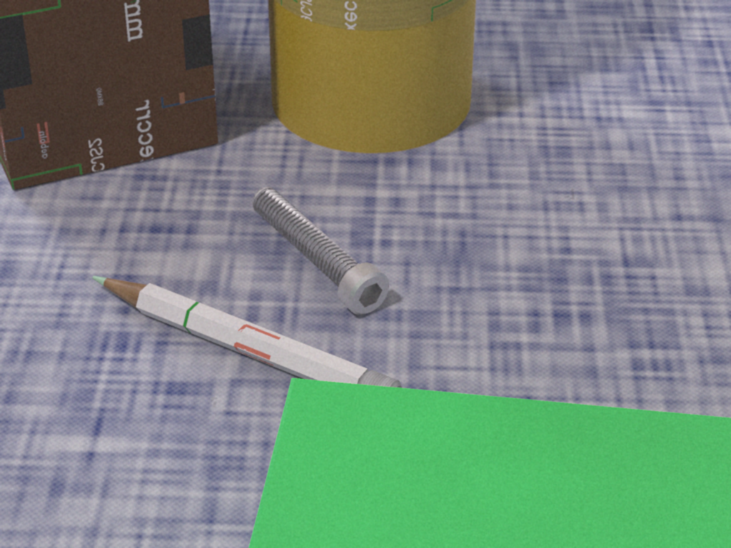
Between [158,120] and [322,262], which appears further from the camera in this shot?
[158,120]

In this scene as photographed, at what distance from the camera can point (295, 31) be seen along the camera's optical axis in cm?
44.2

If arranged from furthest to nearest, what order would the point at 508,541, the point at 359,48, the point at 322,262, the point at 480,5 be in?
1. the point at 480,5
2. the point at 359,48
3. the point at 322,262
4. the point at 508,541

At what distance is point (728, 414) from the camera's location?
1.217ft

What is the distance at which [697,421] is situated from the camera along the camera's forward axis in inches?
11.10

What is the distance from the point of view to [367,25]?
431 mm

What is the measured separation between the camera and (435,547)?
0.258 m

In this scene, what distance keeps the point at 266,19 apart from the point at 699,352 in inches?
7.89

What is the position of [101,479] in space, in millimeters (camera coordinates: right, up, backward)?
(-58, -46, -354)

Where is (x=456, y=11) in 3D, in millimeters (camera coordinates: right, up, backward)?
(25, 73, -441)

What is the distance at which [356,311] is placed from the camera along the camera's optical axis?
39.5cm

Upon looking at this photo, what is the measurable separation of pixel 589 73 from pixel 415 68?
2.93 inches

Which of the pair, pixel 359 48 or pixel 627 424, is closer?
pixel 627 424

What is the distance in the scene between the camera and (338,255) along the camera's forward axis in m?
0.402

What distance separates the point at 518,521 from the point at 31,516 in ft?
0.419

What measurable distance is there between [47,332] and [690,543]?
0.190 m

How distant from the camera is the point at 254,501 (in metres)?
0.348
